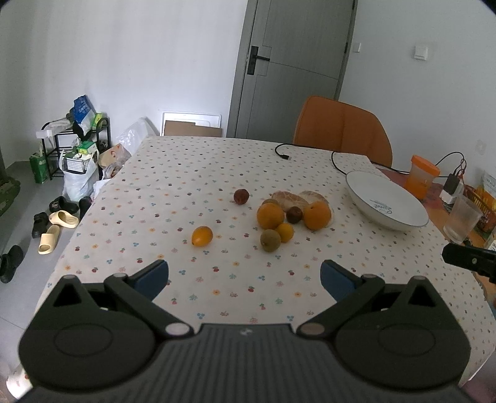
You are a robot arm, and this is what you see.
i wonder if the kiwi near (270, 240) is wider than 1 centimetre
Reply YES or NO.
YES
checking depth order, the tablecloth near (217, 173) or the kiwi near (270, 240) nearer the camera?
The kiwi.
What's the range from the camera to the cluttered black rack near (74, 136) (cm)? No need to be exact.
143 centimetres.
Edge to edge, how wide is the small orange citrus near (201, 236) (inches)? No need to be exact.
I'd put it at 1 inch.
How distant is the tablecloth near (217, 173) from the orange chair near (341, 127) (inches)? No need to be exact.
Just about 26 inches.
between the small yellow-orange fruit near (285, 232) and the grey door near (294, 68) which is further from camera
The grey door is the farther one.
